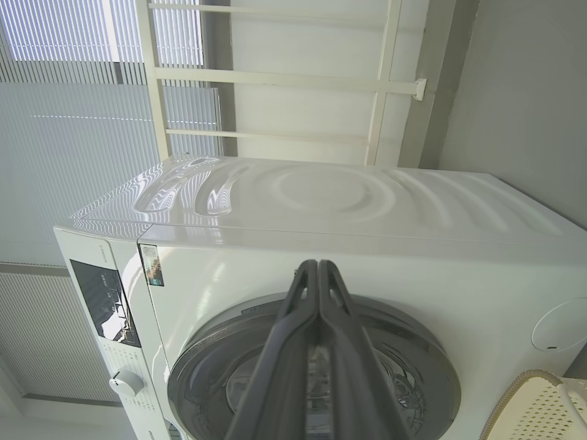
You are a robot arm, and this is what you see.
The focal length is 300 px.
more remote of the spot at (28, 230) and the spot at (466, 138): the spot at (28, 230)
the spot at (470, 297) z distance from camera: 15 in
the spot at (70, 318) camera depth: 65 in
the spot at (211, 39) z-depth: 41 in
